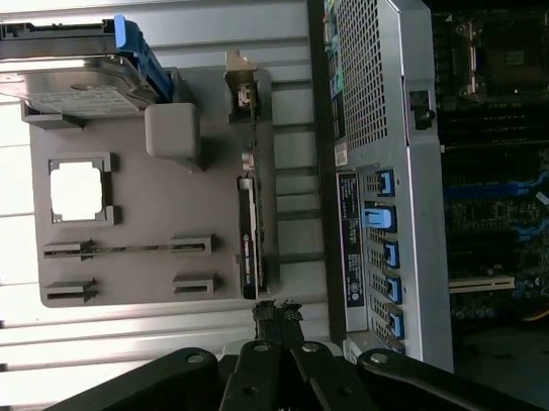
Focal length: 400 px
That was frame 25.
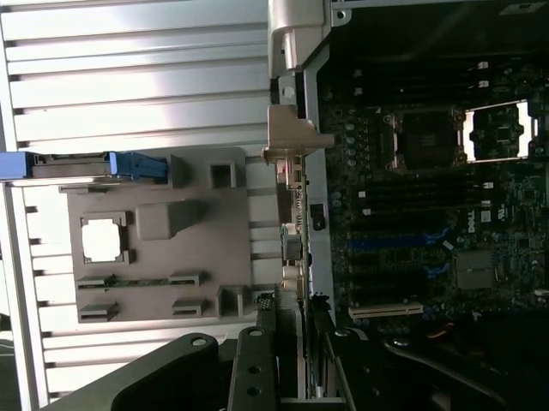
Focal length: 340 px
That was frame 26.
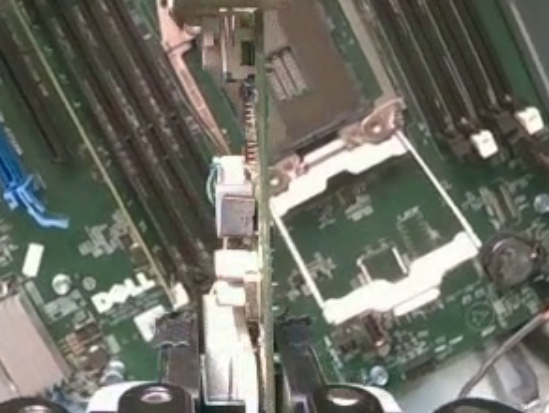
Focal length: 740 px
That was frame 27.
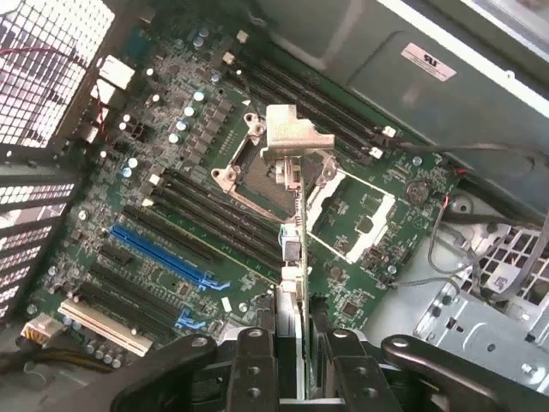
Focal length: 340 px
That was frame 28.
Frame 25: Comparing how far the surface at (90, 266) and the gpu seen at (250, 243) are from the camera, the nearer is the gpu seen at (250, 243).
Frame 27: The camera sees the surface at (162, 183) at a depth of 29.9 centimetres.
